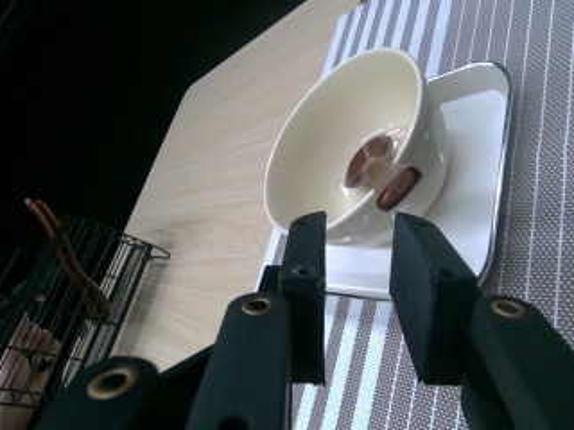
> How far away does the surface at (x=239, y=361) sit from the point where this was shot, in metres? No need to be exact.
0.06 m
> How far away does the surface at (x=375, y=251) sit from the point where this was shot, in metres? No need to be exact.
0.25 m
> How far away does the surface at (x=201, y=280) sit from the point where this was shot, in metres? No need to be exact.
0.44 m
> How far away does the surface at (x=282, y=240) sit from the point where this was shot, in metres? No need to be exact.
0.34 m
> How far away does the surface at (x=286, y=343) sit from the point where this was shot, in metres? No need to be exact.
0.06 m
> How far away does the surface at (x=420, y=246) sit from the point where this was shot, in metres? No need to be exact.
0.08 m
